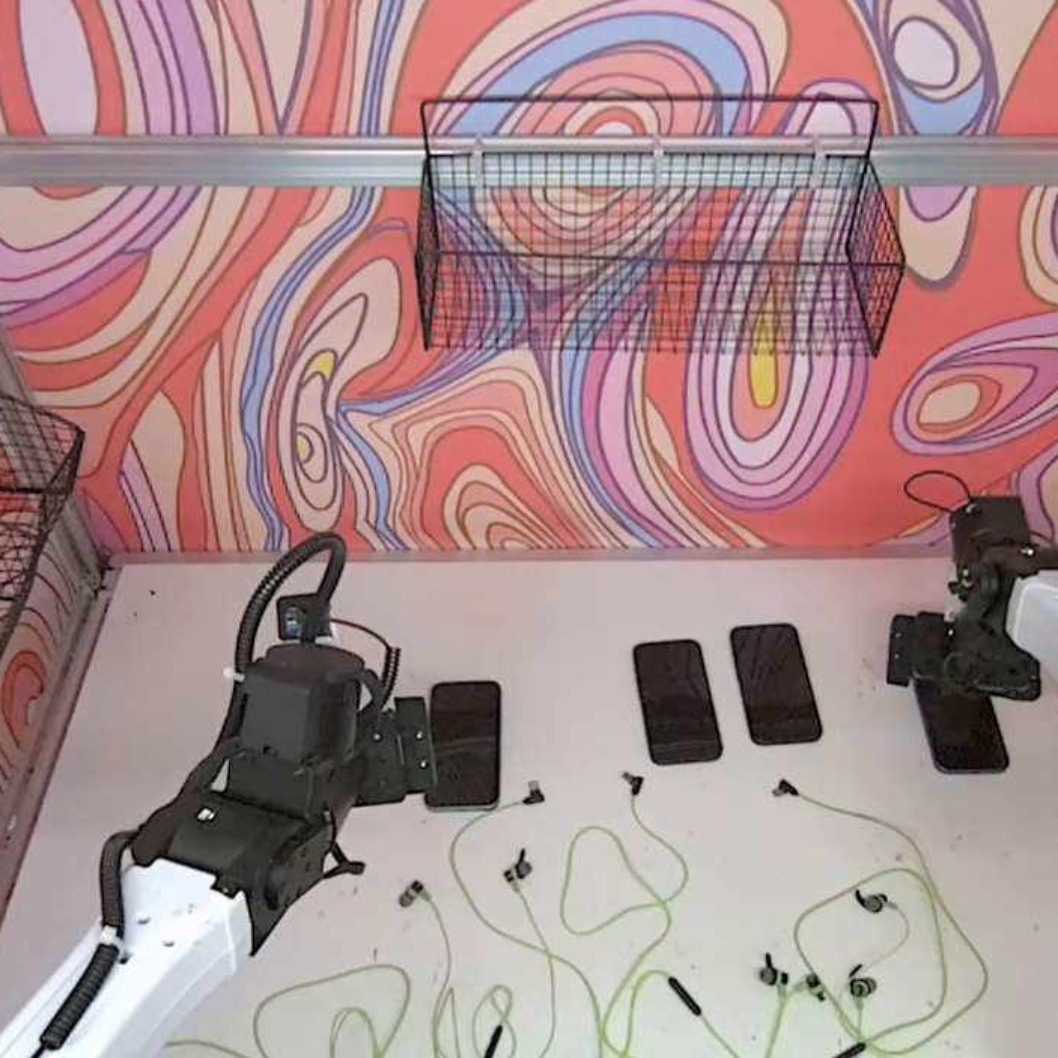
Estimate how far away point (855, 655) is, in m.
1.138
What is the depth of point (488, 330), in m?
1.058
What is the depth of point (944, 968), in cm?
92.2
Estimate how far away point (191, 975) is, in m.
0.521
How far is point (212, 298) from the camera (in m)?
1.026
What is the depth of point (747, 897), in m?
0.966
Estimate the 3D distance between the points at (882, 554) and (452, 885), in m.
0.618
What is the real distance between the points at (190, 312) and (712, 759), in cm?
65.0
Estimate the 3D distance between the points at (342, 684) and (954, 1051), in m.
0.594
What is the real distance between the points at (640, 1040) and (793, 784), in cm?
28.9
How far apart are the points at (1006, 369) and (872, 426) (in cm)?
13.8
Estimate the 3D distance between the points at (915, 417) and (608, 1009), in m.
0.675
